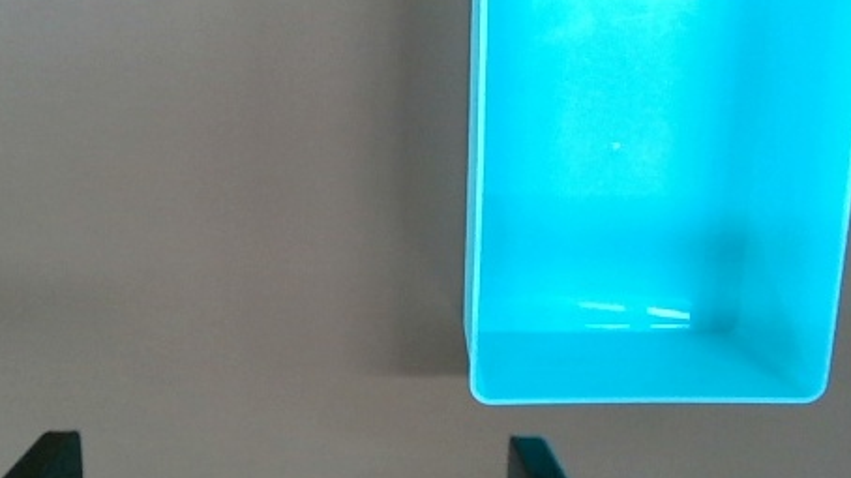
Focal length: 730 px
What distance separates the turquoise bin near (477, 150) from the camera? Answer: 47.1 cm.
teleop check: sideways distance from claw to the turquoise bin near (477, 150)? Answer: Right 9.7 cm.
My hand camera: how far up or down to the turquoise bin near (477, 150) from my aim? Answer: Up 4.8 cm.
